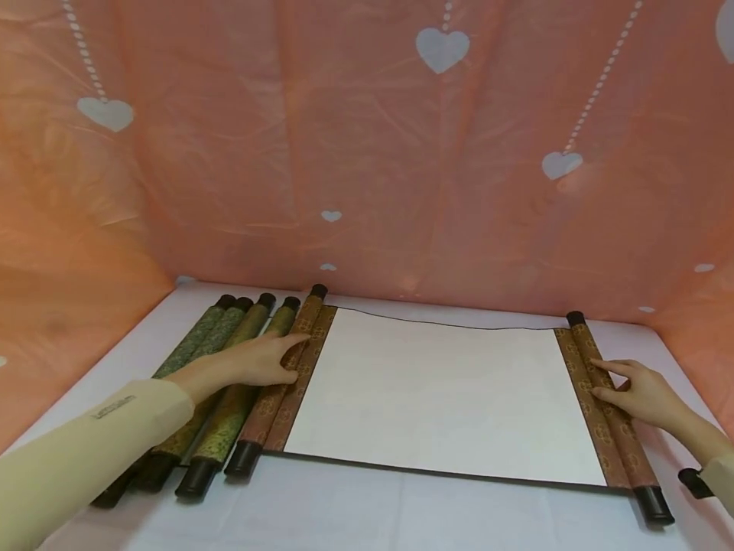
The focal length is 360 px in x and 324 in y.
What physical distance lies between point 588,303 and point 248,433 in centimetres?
67.0

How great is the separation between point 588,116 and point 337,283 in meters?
0.528

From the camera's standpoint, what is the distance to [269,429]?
502mm

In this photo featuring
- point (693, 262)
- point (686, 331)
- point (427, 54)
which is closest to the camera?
point (427, 54)

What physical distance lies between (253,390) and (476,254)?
0.432 m

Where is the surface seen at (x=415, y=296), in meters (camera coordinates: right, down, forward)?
(0.104, 0.050, 0.754)

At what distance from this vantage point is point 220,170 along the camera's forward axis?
1.820 ft

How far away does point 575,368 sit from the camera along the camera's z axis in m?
0.580

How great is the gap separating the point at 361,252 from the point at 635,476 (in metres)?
0.536

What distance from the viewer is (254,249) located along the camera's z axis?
2.277ft

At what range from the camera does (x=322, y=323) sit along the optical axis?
67.7 cm

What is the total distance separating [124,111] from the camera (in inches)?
20.07

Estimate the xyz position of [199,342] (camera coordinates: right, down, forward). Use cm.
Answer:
(-27.0, 12.2, 63.4)

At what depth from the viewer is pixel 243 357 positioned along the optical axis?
1.566 ft

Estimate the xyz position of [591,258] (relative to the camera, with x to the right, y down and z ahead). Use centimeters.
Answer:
(40.4, -3.4, 60.9)

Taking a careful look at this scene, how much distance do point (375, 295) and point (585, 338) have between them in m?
0.415

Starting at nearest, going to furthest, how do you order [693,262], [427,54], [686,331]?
[427,54], [693,262], [686,331]

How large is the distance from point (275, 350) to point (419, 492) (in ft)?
0.913

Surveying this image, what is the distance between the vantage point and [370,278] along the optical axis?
0.717 metres

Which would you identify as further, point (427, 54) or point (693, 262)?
point (693, 262)

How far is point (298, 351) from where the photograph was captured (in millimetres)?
616

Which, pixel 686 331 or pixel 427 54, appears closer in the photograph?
pixel 427 54
